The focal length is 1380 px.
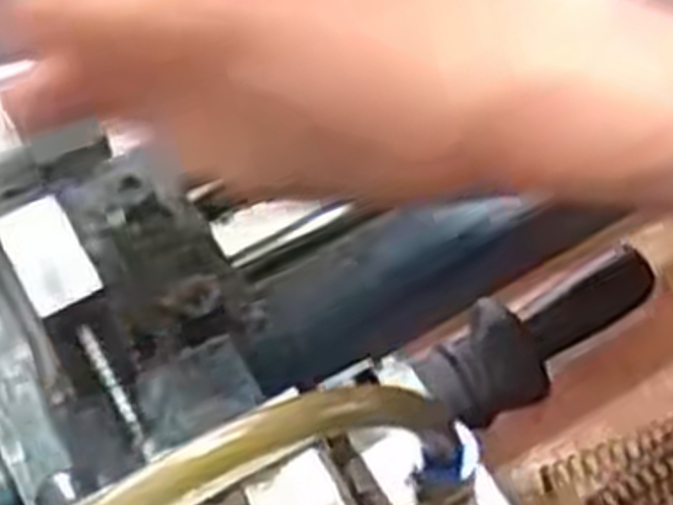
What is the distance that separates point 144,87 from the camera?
0.986 ft

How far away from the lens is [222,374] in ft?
1.14

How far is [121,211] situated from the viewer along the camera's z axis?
14.91 inches

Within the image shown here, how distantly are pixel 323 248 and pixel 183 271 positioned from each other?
0.04m

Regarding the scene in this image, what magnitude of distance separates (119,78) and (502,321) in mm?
107

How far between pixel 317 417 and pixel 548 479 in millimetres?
190

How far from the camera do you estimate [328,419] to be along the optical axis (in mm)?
264

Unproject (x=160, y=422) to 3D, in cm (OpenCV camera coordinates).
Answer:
(-4.2, 4.1, 33.7)

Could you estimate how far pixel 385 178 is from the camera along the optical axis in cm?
30.2

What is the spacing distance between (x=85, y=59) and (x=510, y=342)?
0.12m

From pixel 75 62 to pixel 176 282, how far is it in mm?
82

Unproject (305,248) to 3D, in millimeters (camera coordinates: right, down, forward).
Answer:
(-8, -1, 377)

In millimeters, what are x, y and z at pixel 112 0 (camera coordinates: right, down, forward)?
(-47, -53, 290)

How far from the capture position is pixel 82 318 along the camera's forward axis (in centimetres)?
31.8

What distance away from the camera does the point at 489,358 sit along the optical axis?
327 millimetres

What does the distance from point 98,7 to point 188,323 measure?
0.329 ft

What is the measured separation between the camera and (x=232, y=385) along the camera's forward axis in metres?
0.34

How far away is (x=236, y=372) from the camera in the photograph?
34.7 cm
